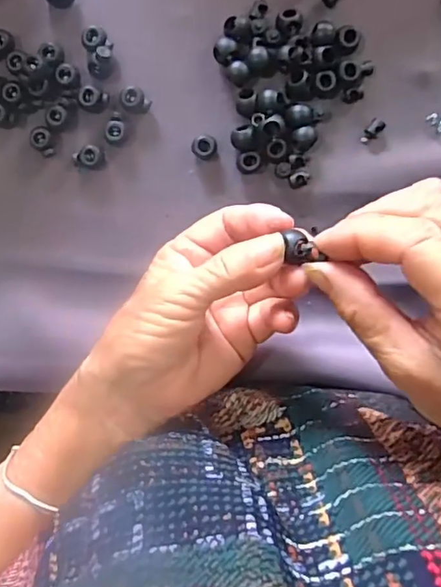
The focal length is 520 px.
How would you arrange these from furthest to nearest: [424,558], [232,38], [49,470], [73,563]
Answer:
[232,38], [49,470], [73,563], [424,558]

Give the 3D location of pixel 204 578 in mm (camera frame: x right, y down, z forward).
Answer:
(-7, 106, 204)

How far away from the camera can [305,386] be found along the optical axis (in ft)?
1.035

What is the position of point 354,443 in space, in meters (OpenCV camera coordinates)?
(0.065, 0.072, 0.267)

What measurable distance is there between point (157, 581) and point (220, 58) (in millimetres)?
268

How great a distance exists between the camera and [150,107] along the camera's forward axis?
0.312 m

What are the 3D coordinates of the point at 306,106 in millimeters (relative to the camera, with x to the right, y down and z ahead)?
(51, -112, 305)

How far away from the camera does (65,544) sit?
0.792ft

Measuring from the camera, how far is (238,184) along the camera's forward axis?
12.64 inches

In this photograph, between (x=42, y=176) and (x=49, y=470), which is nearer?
(x=49, y=470)

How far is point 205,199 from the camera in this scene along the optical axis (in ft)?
1.063

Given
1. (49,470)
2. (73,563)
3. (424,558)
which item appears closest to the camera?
(424,558)

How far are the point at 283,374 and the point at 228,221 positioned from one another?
0.339ft

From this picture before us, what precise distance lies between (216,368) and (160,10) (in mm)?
218

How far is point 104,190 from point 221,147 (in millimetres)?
79

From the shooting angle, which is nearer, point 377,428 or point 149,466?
point 149,466

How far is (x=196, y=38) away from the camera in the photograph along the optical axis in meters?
0.307

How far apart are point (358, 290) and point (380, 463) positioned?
0.090 meters

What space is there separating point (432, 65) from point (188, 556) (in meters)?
0.294

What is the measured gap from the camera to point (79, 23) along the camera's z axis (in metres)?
0.301

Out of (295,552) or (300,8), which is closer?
(295,552)

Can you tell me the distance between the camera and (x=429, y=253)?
190mm

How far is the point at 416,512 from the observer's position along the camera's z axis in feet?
0.744
